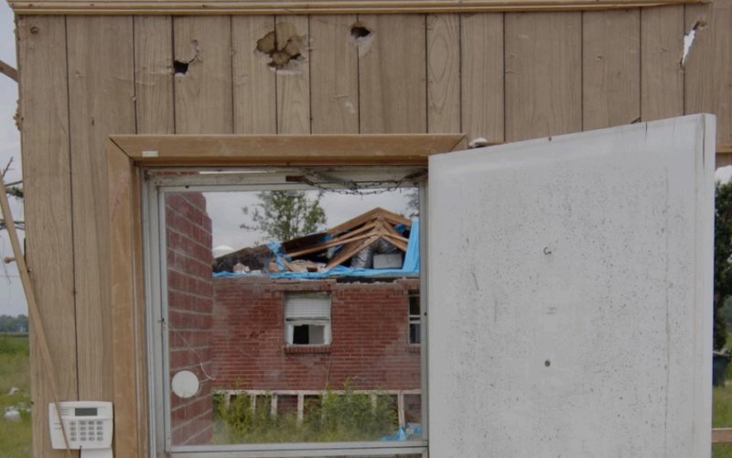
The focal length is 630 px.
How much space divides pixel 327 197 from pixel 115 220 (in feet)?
2.20

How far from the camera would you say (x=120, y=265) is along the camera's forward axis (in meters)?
1.91

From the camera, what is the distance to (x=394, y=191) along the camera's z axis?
212 centimetres

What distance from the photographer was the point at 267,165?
6.65 ft

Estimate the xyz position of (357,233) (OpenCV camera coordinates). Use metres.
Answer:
(-0.03, 0.01, 2.13)

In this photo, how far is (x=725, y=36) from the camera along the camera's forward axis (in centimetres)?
197

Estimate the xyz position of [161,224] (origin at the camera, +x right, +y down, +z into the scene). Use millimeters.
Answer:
(-675, -14, 2070)

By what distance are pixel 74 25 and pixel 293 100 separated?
2.33 ft

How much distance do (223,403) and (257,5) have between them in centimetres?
129

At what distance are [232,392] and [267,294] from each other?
351 millimetres

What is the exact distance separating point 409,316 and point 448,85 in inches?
30.1

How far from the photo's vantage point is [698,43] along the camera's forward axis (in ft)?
6.45

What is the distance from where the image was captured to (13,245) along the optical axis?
191 cm

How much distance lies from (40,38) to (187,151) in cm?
57

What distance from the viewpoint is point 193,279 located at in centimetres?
212

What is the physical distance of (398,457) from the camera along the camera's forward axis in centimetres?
207

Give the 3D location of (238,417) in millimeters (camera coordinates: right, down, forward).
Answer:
(-428, 630, 2102)

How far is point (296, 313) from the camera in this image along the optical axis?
213 centimetres
